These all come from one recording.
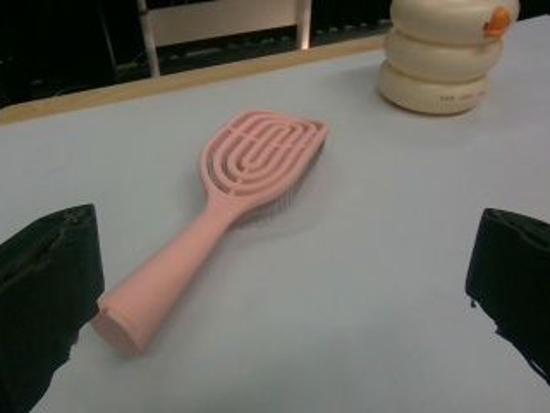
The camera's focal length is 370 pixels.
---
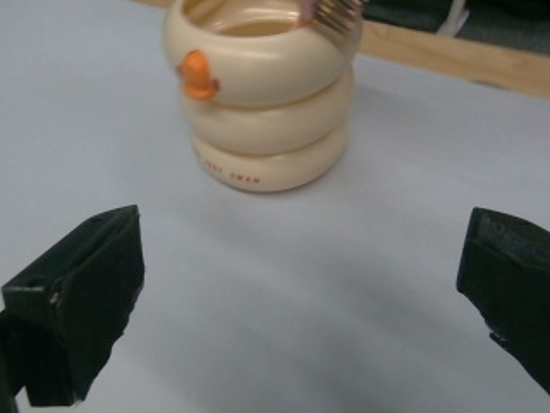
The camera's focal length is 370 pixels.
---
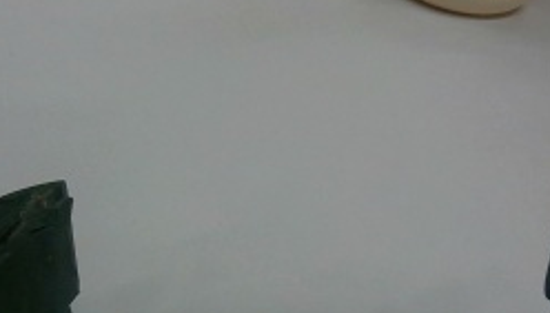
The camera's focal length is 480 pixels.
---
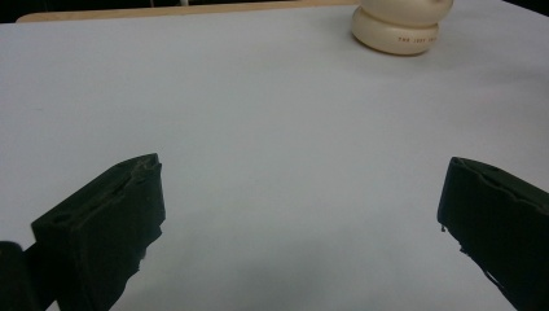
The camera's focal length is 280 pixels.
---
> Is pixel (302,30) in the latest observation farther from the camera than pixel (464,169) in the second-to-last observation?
Yes
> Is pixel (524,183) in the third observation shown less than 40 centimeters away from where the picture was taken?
Yes
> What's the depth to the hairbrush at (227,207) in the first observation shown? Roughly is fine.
About 23 centimeters
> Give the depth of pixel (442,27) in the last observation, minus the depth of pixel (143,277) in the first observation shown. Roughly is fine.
23 centimeters
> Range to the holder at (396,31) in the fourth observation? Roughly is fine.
About 31 centimeters
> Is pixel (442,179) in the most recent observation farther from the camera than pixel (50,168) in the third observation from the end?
No
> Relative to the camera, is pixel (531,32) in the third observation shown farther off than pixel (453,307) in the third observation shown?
Yes
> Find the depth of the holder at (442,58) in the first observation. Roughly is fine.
About 33 centimeters
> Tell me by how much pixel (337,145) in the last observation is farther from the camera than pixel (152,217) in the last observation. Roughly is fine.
About 13 centimeters
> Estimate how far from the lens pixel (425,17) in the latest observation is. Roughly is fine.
About 29 centimeters
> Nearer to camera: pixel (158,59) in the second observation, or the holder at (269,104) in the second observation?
The holder at (269,104) in the second observation
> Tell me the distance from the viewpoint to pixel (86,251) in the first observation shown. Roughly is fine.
About 8 centimeters
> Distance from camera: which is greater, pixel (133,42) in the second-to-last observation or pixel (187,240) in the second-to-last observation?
Pixel (133,42) in the second-to-last observation
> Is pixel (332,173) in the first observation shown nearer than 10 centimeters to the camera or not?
No
